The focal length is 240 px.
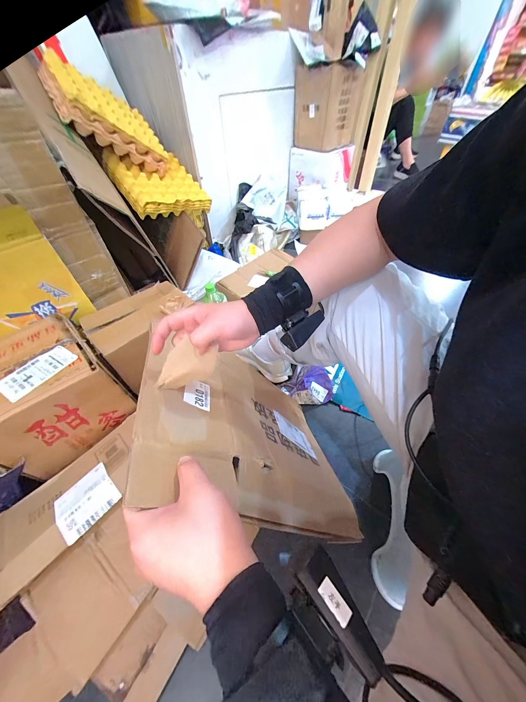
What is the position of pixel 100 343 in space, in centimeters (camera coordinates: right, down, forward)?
(-40.1, -1.8, 59.2)

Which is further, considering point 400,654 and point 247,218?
point 247,218

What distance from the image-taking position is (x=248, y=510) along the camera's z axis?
0.273 meters

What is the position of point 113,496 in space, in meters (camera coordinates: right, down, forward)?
(-0.297, 0.289, 0.476)

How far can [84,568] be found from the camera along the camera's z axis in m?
0.436

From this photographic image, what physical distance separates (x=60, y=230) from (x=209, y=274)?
0.594 metres

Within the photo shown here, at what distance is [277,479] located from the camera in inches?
13.79

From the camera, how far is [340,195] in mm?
1381

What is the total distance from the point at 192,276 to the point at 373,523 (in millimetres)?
1098

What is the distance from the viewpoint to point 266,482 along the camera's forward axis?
32.6 cm

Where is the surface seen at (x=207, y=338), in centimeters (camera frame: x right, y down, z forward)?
(-6.8, -1.5, 29.5)

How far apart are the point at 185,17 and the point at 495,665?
1767mm

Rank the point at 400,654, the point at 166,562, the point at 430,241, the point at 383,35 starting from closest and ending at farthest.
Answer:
the point at 166,562 < the point at 400,654 < the point at 430,241 < the point at 383,35

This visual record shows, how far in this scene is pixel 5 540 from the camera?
456 mm

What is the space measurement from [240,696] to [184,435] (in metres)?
0.196

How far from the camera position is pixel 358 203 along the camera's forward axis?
4.757 feet

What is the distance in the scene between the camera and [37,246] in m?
0.557

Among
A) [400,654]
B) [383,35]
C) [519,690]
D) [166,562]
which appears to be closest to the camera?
[166,562]

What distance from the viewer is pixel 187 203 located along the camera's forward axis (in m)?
0.949

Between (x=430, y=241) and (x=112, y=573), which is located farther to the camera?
(x=112, y=573)

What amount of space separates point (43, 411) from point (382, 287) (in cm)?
67.4

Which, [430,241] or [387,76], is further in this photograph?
[387,76]

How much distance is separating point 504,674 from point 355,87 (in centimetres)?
160.2
